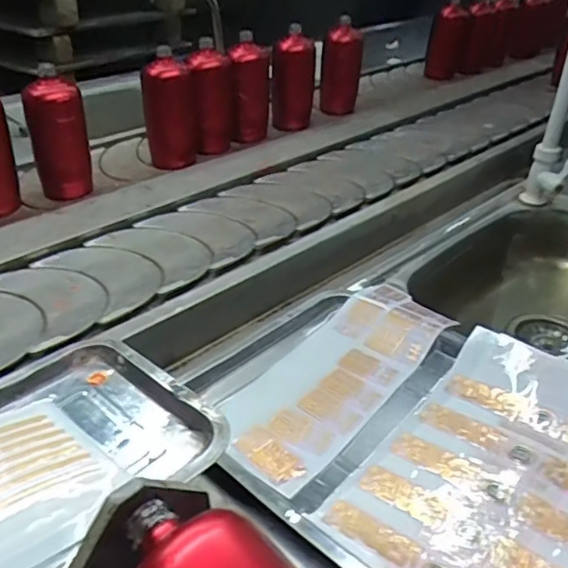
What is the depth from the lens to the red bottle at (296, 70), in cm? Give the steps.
Edge pixels: (294, 23), (292, 131)
True size across the line of sight ≈ 22.4 cm
Size in pixels = sqrt((294 - 292)^2 + (131 - 23)^2) = 108 px
Focal length ≈ 580 px
Distance from the camera = focal length * true size / size in pixels = 580 * 22.4 / 108 = 120.3 cm
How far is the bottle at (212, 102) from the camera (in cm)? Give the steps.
Edge pixels: (206, 36), (219, 154)
True size across the line of sight ≈ 21.2 cm
Size in pixels = sqrt((219 - 206)^2 + (154 - 36)^2) = 119 px
Distance from the camera = focal length * true size / size in pixels = 580 * 21.2 / 119 = 103.3 cm
